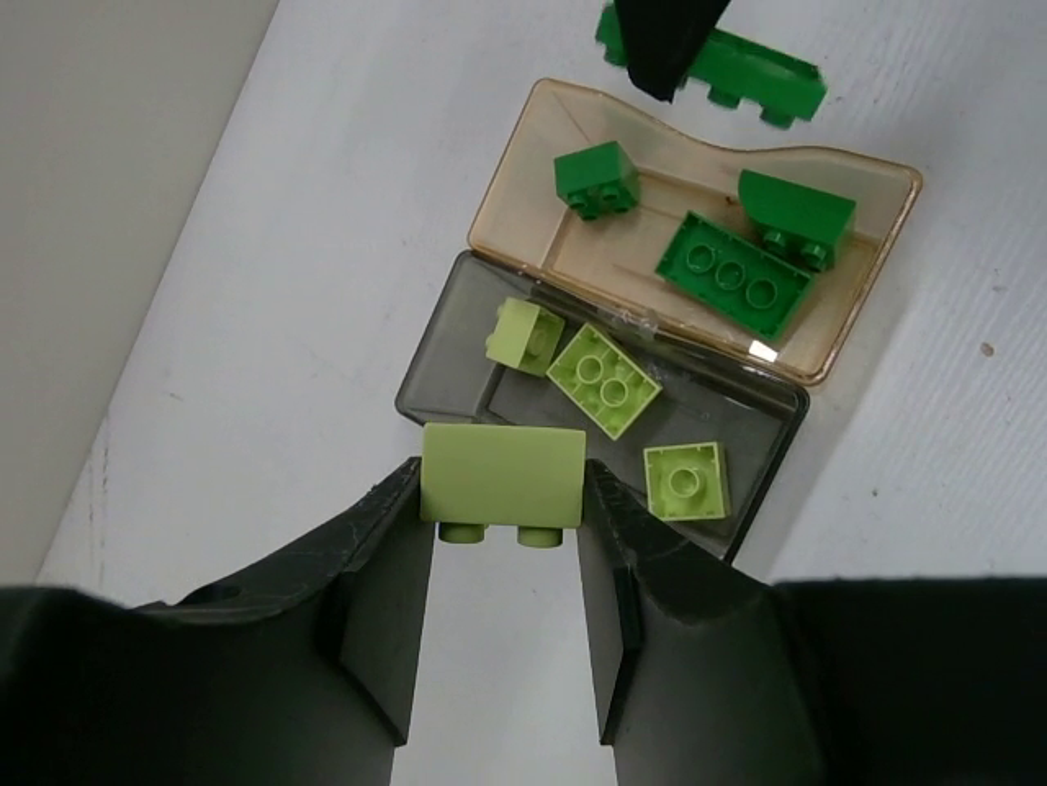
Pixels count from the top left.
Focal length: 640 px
length the pale yellow-green brick at (503, 475) please -> Approximately 1.2 inches.
How wide must the gripper open to fit around the pale yellow-green brick at (503, 475)? -> Approximately 0.7 inches.
Identify the one closer to the camera: the amber bin at (869, 279) or the pale yellow-green brick at (503, 475). -> The pale yellow-green brick.
distance camera the smoky dark grey bin at (427, 369) -> Approximately 11.5 inches.
